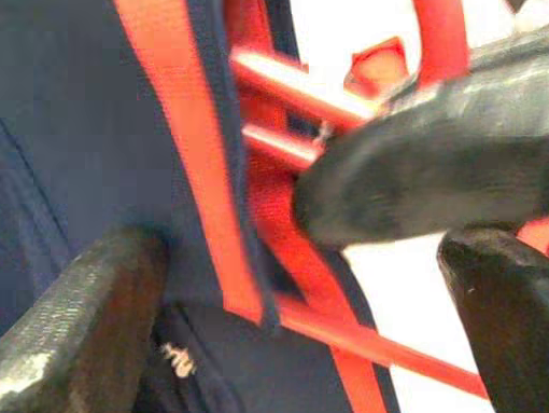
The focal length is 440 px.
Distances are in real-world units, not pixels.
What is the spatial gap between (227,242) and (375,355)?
5.7 centimetres

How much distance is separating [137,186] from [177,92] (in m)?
0.025

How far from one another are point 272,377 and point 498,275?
0.084 m

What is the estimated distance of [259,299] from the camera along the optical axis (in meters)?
0.105

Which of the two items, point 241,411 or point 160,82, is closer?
point 160,82

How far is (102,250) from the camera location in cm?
7.6

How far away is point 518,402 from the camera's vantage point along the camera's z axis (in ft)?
0.233

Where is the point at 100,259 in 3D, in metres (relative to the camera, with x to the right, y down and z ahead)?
(-0.029, 0.009, 0.073)

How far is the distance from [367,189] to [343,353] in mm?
65

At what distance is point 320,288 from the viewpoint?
0.368 ft

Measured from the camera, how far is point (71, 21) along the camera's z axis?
0.080 meters

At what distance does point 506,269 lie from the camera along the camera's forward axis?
0.075 meters

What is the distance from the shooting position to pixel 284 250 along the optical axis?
0.106 m

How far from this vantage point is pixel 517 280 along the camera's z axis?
7.1 cm

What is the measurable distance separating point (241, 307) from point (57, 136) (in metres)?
0.057

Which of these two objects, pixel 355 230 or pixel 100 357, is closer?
pixel 100 357

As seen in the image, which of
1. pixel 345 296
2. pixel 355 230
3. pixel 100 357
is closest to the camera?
pixel 100 357

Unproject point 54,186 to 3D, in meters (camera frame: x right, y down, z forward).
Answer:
(-0.051, -0.005, 0.102)

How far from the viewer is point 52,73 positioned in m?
0.087

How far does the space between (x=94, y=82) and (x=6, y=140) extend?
3.1cm

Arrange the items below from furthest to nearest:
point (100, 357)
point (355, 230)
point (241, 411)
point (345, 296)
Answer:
point (241, 411), point (345, 296), point (355, 230), point (100, 357)

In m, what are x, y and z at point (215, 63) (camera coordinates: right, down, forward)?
(-0.010, -0.024, 0.074)
